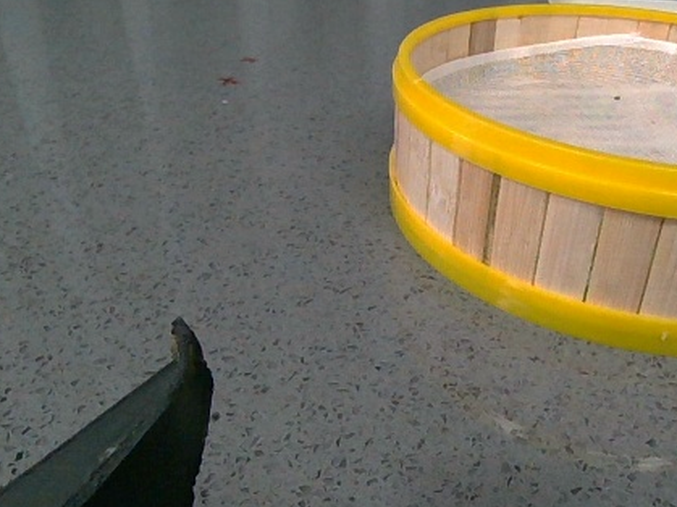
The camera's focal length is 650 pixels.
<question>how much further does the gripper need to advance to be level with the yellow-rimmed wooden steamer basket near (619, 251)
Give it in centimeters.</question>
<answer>9.5 centimeters from the fingertips.</answer>
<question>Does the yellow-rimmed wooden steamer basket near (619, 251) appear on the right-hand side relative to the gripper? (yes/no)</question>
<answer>Yes.</answer>
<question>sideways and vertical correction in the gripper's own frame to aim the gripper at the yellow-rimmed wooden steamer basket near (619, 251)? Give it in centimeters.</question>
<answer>Go 5.5 centimeters right and 3.5 centimeters down.</answer>
